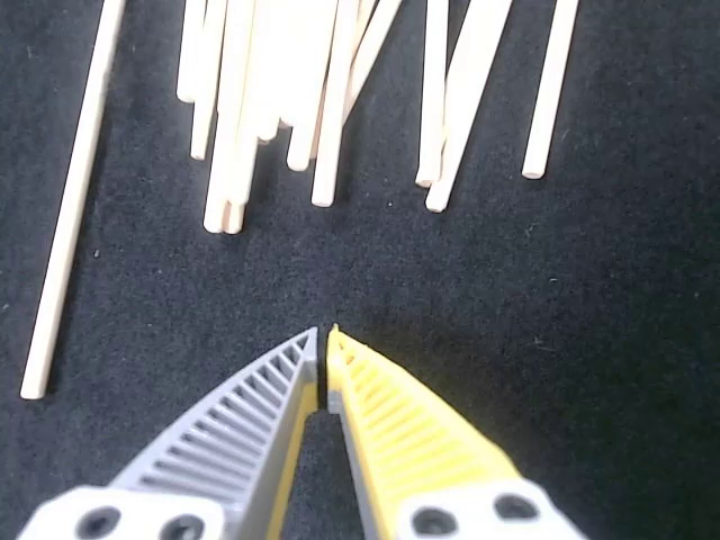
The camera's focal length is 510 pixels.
### What's the distance from my viewpoint to the surface at <255, 192>?
6.0 inches

### What's the distance from my viewpoint to the surface at <629, 158>?
5.7 inches

### What's the distance from my viewpoint to the surface at <420, 180>?
5.8 inches

### What's the distance from my viewpoint to the surface at <324, 104>?
5.9 inches

### What's the distance from my viewpoint to the surface at <660, 329>?
5.5 inches

### What's the distance from my viewpoint to the surface at <289, 504>?
5.5 inches

